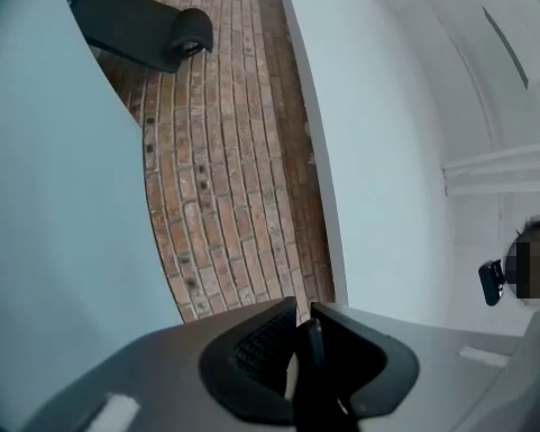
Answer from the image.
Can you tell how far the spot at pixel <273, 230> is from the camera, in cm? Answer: 70.5 centimetres
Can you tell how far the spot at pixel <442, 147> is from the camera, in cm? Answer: 102.4 centimetres
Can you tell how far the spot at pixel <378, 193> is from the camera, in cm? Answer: 70.5 centimetres
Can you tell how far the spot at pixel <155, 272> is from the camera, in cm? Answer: 51.2 centimetres
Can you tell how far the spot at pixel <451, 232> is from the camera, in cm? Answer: 106.8 centimetres
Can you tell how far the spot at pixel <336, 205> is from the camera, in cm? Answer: 63.7 centimetres
